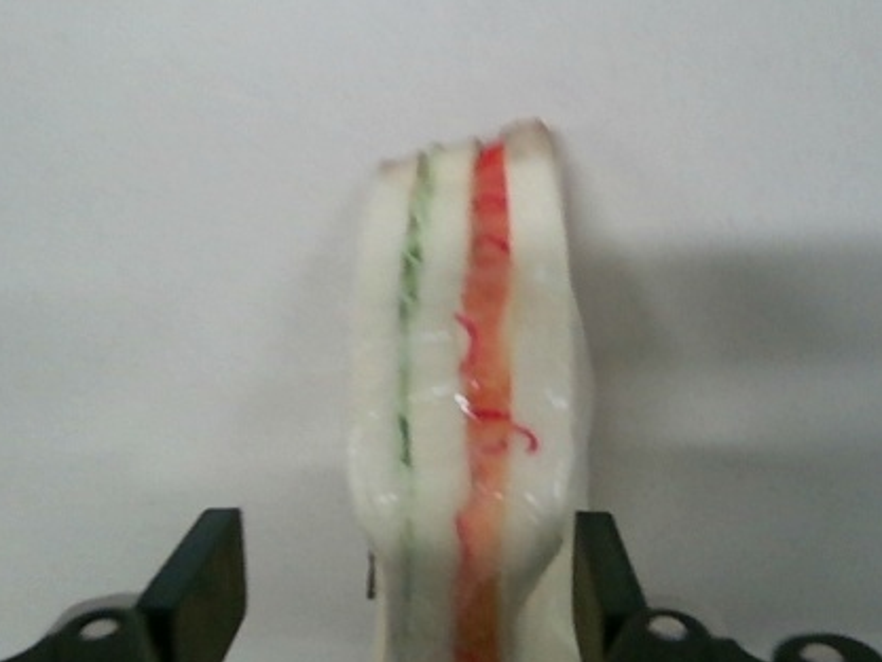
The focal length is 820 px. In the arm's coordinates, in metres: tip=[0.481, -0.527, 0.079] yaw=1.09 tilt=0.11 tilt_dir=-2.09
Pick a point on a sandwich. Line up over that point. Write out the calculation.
Sandwich: pixel (468, 438)
Where the gripper would land: (412, 542)
Error right in the image ≈ 0.012 m
Error up in the image ≈ 0.021 m
Image right, in the arm's axes = (cos(yaw), sin(yaw)) = (cos(1.09), sin(1.09)) = (0.462, 0.887)
Image up, in the arm's axes = (-sin(yaw), cos(yaw)) = (-0.887, 0.462)
Move = error right × image right + error up × image up = 0.012 × (0.462, 0.887) + 0.021 × (-0.887, 0.462) = (-0.013, 0.020) m
Target = tip + move = (0.481, -0.527) + (-0.013, 0.020) = (0.468, -0.507) m
Distance to move = √((-0.013)² + 0.020²) = 0.024 m
Already lined up (within 0.02 m)? 0.024 ≥ 0.02, so no
